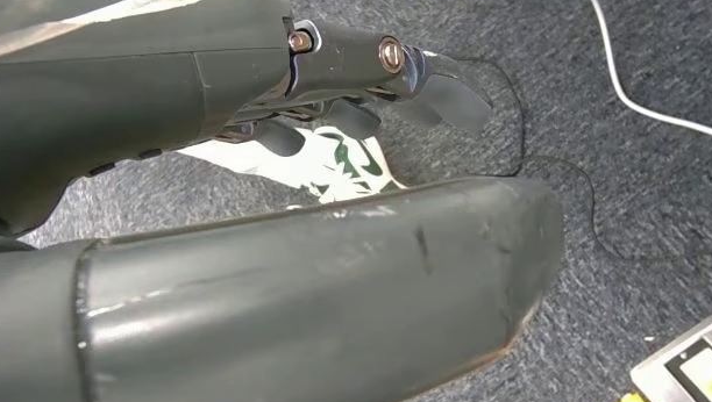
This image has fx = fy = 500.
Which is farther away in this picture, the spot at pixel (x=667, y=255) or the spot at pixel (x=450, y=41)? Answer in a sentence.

Of the spot at pixel (x=667, y=255) and the spot at pixel (x=450, y=41), the one farther from the camera is the spot at pixel (x=450, y=41).

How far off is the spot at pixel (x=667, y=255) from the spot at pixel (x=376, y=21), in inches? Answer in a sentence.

The 3D distance between the spot at pixel (x=376, y=21) and the spot at pixel (x=667, y=255) comes to 24.1 in.

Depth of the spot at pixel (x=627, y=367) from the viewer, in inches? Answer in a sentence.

The distance between the lens and the spot at pixel (x=627, y=367) is 22.1 in.

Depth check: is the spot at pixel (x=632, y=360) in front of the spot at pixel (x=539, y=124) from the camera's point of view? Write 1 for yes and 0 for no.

1

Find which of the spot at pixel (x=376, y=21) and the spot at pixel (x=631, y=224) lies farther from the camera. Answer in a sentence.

Of the spot at pixel (x=376, y=21) and the spot at pixel (x=631, y=224), the one sitting further away is the spot at pixel (x=376, y=21).

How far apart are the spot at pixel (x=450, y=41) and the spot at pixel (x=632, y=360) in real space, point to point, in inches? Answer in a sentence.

The distance from the spot at pixel (x=450, y=41) to the spot at pixel (x=632, y=360) is 21.9 in.

